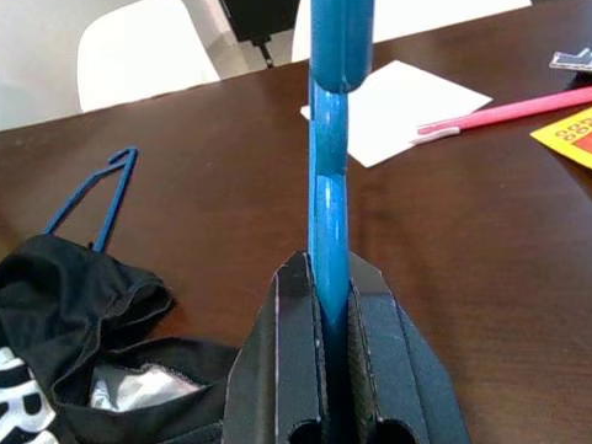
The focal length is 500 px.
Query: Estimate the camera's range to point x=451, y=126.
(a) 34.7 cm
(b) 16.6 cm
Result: (a) 34.7 cm
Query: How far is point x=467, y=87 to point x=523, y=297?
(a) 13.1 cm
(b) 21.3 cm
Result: (b) 21.3 cm
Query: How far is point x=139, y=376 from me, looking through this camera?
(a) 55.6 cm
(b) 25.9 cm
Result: (b) 25.9 cm
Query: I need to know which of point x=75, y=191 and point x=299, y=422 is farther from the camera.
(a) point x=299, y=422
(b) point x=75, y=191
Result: (b) point x=75, y=191
